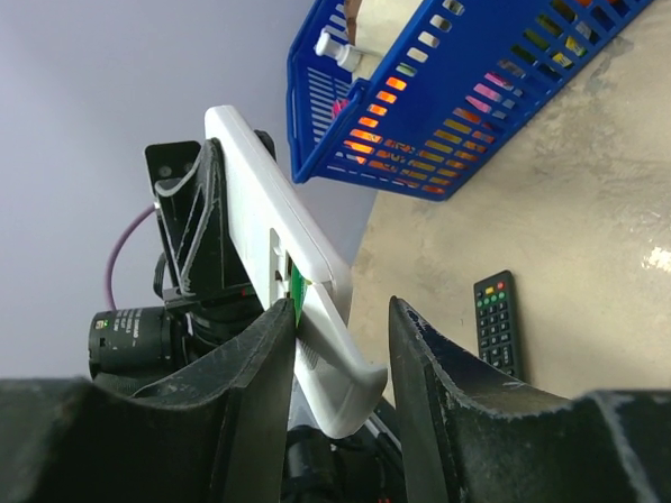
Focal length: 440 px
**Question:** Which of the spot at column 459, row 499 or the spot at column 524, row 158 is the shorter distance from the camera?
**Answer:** It's the spot at column 459, row 499.

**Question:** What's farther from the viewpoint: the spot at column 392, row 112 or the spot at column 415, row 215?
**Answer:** The spot at column 415, row 215, by depth.

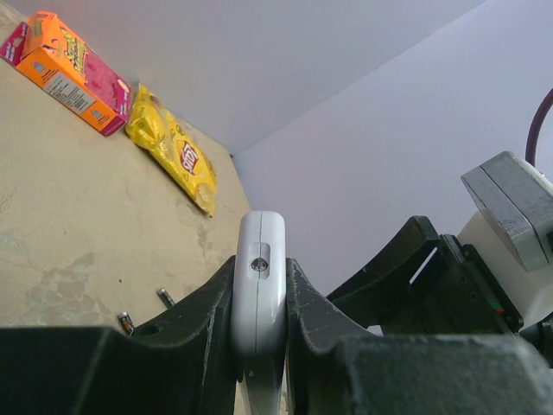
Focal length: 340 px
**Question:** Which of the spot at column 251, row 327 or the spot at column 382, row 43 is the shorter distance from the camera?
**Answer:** It's the spot at column 251, row 327.

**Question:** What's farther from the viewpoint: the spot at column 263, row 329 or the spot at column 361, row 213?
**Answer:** The spot at column 361, row 213, by depth.

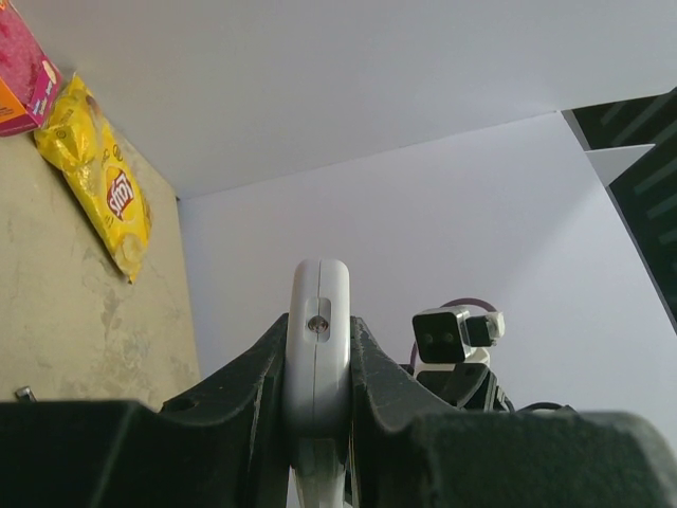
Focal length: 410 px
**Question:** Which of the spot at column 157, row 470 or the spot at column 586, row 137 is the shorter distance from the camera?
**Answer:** It's the spot at column 157, row 470.

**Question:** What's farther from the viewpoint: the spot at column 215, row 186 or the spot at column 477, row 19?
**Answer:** The spot at column 215, row 186, by depth.

